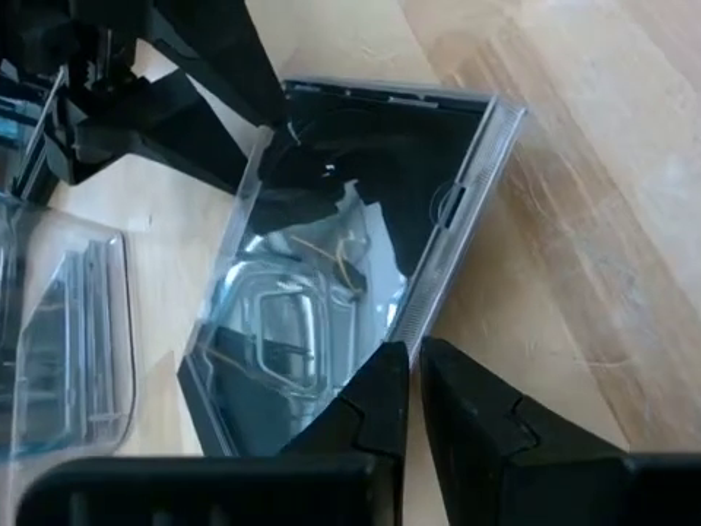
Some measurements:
Query: Say the depth of the surface at (305,51).
Result: 21.6 cm
Query: Say the depth of the surface at (148,386).
Result: 28.4 cm
Query: Say the depth of the surface at (170,390).
Result: 26.2 cm
Query: Say the depth of the surface at (371,154).
Result: 14.8 cm
Query: Say the depth of the surface at (320,89).
Result: 16.8 cm
